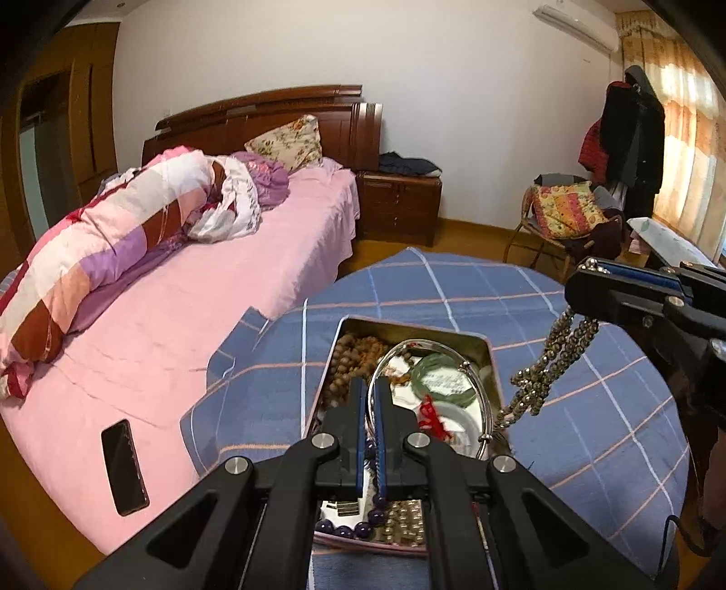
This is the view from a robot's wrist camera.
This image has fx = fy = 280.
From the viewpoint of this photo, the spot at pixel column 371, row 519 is 15.4 cm away.
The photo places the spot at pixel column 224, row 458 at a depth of 19.0 cm.
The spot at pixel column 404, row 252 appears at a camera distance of 46.5 cm.
